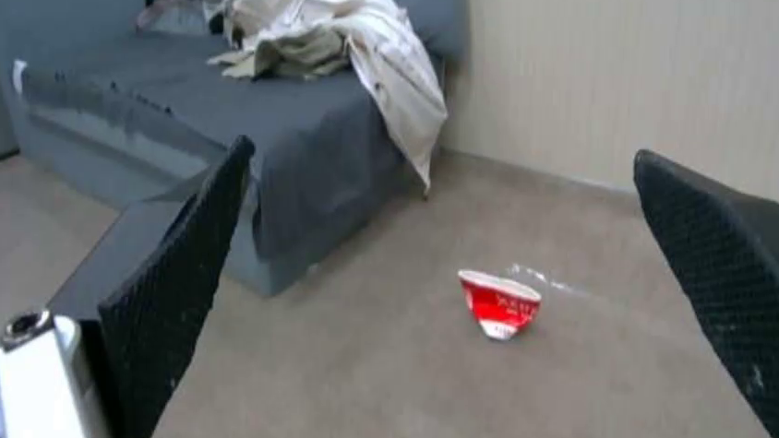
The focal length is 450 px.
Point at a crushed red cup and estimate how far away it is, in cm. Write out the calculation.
Location: (499, 302)
Endpoints: (466, 299), (534, 316)
Apparent span = √((534 − 466)² + (316 − 299)²) = 70 px
Actual span ≈ 12.8 cm
Depth = focal length × actual span / apparent span = 450 × 12.8 / 70 = 82.3 cm
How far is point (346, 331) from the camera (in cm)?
88.2
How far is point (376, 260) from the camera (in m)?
1.054
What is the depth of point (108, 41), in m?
1.593
